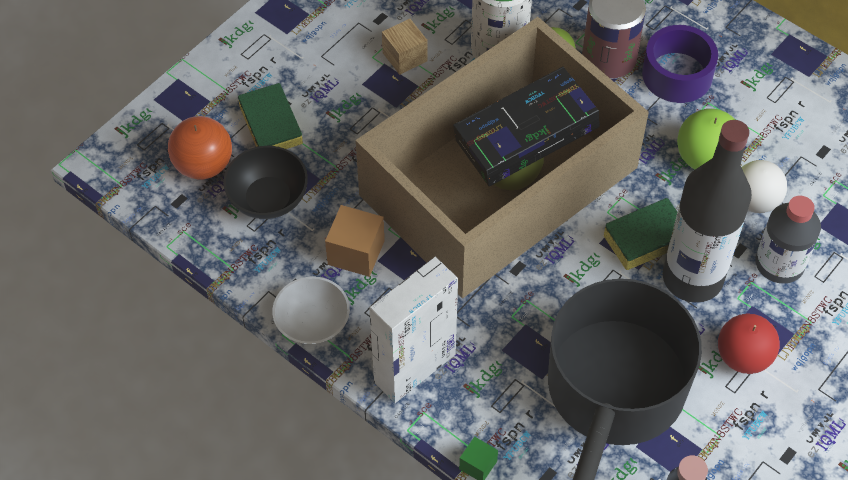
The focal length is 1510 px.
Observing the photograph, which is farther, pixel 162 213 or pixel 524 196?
pixel 162 213

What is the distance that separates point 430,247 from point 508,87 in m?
0.28

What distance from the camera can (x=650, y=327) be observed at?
1816mm

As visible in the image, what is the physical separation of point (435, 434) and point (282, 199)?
37.8 cm

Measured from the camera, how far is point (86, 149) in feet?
6.47

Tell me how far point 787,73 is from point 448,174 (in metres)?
0.49

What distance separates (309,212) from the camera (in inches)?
75.51

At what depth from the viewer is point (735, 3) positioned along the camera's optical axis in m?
2.10

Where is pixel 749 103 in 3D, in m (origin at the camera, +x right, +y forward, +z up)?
(0.432, 2.009, 0.181)

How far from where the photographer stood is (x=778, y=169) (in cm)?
187.9

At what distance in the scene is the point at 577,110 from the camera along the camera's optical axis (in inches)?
72.53

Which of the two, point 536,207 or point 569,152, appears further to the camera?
point 569,152

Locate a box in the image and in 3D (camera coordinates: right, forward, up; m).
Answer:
(414,329), at (-0.010, 1.666, -0.099)

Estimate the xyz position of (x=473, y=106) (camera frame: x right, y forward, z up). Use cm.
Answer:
(6.4, 195.2, 17.2)

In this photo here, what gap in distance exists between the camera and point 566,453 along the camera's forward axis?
174.0 centimetres

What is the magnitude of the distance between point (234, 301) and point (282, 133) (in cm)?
24.2

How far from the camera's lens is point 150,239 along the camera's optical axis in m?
1.90

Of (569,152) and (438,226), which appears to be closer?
(438,226)
